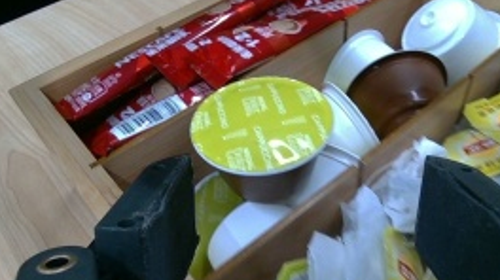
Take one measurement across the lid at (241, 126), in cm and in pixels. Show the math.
True size ≈ 5.2 cm
Edge pixels: (192, 126), (332, 126)
Apparent size = 332 - 192 = 140 px
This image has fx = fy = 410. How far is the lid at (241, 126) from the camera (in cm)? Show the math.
Distance from the camera = focal length × true size / apparent size = 410 × 5.2 / 140 = 15.2 cm
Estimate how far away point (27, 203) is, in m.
0.247
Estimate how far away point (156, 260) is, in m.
0.072
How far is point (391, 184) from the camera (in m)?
0.152
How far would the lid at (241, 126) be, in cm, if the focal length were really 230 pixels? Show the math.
Distance from the camera = focal length × true size / apparent size = 230 × 5.2 / 140 = 8.5 cm
